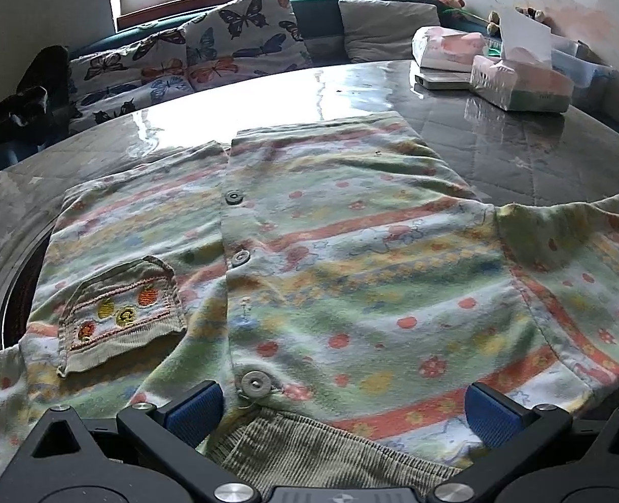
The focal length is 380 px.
Is pixel column 422, row 185 nearer than 10 centimetres to the camera or not? Return a boolean. -> false
Is pixel column 240, row 473 nearer than 8.6 centimetres to the camera or not? Return a boolean. -> false
Is the blue sofa located at column 321, row 23 nearer than 400 centimetres to the camera or not? Return a boolean. -> true
Is the glossy grey quilted bench located at column 519, row 150 nearer than 15 centimetres to the camera or not? Return a boolean. -> false
Is pixel column 151, row 306 nearer than 49 centimetres to the camera or not? Return a boolean. -> true
